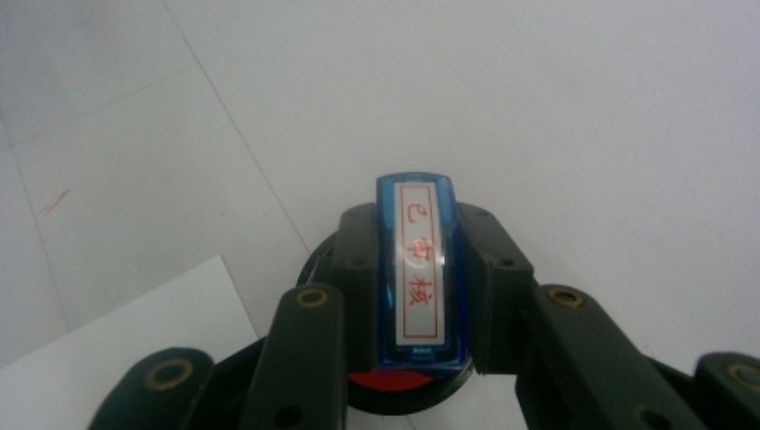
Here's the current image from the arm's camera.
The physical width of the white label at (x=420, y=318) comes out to 1cm.
